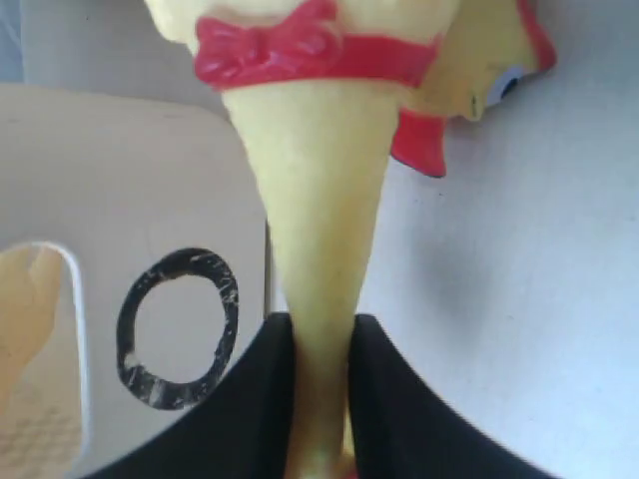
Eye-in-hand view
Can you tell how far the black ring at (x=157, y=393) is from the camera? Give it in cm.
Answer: 18.1
